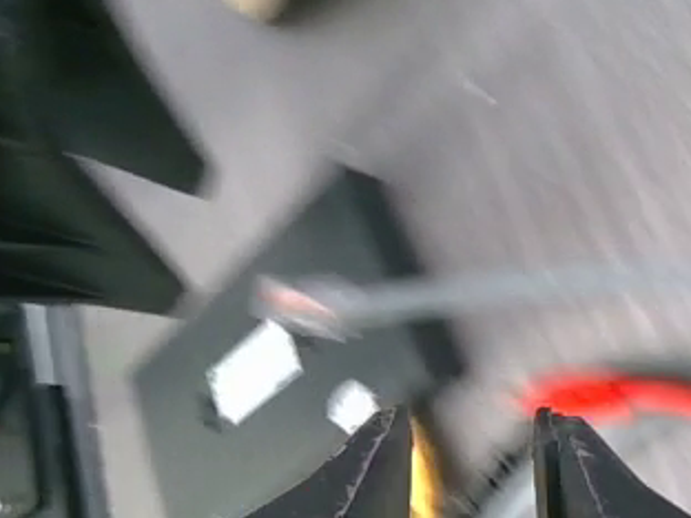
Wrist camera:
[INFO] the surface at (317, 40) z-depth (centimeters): 41.0
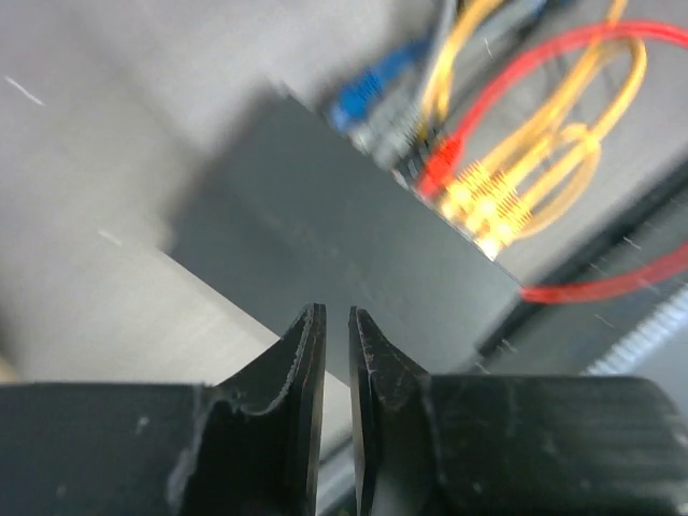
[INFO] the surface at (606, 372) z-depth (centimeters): 39.9
